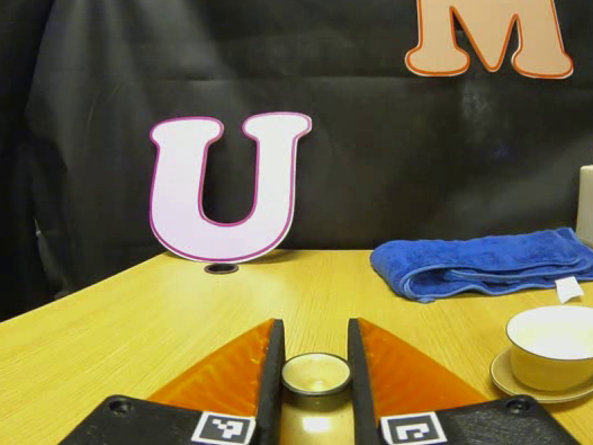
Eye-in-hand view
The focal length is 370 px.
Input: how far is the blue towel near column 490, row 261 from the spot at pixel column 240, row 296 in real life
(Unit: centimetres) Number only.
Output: 34.8
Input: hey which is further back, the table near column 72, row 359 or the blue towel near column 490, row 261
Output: blue towel
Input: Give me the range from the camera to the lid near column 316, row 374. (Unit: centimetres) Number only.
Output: 11.2
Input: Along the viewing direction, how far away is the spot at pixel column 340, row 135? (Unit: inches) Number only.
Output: 25.9
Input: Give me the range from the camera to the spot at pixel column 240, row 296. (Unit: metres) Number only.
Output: 0.479
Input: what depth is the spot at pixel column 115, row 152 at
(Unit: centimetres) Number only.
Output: 66.9
